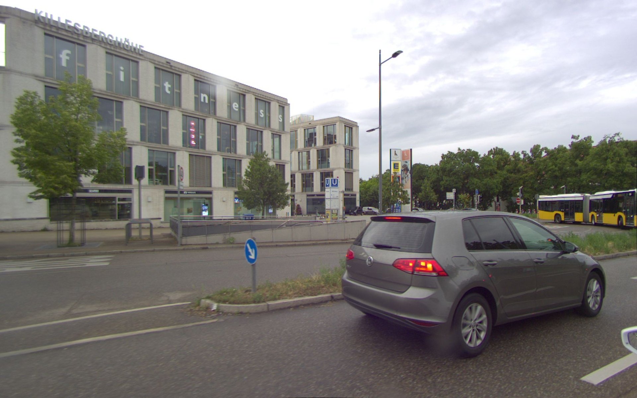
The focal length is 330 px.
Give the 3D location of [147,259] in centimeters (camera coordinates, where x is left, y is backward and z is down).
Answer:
(542, -1019, 173)

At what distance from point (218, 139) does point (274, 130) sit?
9024 millimetres

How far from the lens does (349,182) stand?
59645 mm

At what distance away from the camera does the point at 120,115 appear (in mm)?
29911

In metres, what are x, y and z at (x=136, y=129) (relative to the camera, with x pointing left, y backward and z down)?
(17.40, -30.78, -6.51)

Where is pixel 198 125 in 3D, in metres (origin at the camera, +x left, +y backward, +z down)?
(13.52, -36.11, -8.05)

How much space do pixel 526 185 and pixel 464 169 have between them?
37.4ft

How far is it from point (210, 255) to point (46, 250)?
548 centimetres

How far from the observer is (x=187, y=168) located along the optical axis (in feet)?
115

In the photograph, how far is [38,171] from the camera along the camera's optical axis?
11324mm

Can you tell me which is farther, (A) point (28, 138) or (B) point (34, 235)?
(B) point (34, 235)

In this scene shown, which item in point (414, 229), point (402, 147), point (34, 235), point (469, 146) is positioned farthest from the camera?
point (469, 146)

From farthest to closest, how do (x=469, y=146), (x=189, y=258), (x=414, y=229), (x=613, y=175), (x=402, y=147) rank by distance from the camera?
(x=469, y=146) → (x=613, y=175) → (x=402, y=147) → (x=189, y=258) → (x=414, y=229)

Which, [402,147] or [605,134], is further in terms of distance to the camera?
[605,134]

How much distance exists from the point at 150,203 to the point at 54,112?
21.1 metres

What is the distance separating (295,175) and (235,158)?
2205 cm

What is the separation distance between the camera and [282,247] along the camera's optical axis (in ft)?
44.1

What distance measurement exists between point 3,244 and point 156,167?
1086 inches

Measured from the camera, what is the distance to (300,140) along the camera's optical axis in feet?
199

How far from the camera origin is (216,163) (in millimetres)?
37367

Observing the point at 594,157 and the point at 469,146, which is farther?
the point at 469,146

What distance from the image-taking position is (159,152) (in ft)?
111

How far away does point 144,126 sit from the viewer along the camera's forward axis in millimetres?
31624
